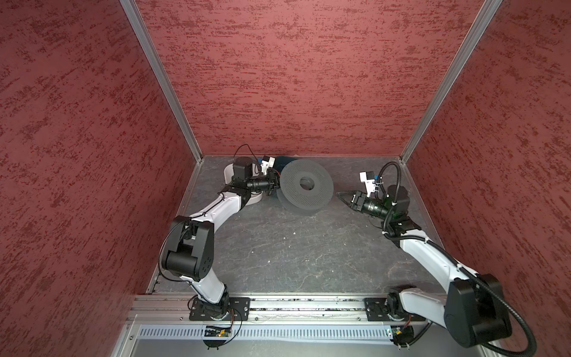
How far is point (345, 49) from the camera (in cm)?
81.9
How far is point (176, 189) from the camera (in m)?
1.055
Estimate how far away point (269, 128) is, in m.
1.119
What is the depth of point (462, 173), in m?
0.856
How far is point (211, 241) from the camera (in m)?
0.497
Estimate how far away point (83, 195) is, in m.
0.582
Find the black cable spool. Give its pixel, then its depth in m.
(305, 190), 0.744 m
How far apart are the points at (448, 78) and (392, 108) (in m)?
0.230
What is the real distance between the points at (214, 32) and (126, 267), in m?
0.883
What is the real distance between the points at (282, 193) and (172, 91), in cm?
70.7
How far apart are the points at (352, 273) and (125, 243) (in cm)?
82.5
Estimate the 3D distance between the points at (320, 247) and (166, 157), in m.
0.786
